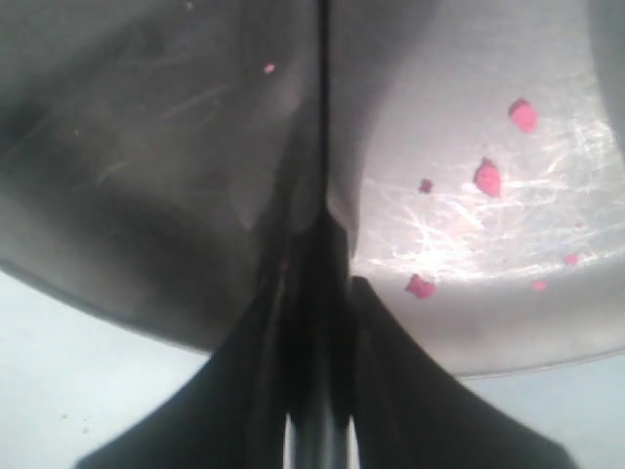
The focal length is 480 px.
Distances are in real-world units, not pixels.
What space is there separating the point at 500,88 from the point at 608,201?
0.153 feet

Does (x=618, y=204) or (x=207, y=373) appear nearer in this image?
(x=207, y=373)

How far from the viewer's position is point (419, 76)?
0.094 meters

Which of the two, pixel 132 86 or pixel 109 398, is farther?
pixel 109 398

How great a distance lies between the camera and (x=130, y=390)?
15.9 centimetres

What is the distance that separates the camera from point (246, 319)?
11.0 centimetres

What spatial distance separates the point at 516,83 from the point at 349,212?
45mm

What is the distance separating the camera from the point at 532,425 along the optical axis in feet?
0.656

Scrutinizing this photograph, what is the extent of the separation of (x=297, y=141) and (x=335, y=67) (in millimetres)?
17

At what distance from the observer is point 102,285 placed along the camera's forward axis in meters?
0.107

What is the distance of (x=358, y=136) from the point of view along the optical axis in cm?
10.1

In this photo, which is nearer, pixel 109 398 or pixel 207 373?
pixel 207 373

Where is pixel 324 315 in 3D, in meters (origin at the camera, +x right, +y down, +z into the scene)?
(0.003, 0.023, 0.111)

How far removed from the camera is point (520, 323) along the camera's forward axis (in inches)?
5.41

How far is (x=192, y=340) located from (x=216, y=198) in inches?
1.46

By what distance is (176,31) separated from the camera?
0.084 m

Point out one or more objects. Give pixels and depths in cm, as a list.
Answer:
- blade (322, 108): 9.6 cm

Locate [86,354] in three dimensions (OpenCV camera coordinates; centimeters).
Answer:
(-6.7, 4.2, 14.5)
